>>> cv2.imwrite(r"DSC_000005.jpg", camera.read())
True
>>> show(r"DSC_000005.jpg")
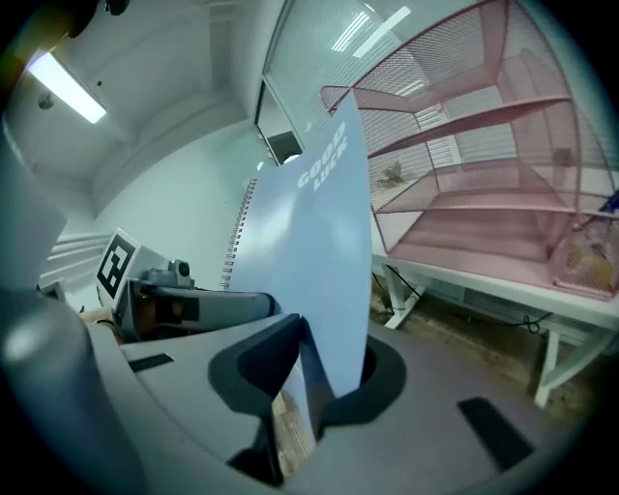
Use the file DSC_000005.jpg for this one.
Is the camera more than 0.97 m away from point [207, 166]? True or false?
True.

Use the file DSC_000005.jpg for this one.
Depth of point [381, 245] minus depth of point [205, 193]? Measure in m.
Approximately -1.35 m.

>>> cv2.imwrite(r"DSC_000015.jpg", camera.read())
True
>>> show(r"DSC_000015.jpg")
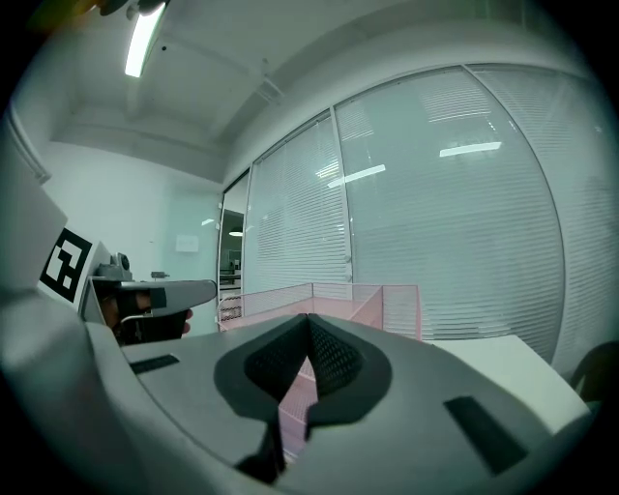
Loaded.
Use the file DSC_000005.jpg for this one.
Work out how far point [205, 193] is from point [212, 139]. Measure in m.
Approximately 0.82 m.

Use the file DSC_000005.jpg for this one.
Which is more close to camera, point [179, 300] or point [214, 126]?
Point [179, 300].

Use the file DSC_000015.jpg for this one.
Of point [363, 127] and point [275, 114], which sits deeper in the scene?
Point [275, 114].

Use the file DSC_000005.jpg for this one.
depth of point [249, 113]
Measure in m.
Approximately 1.64 m.

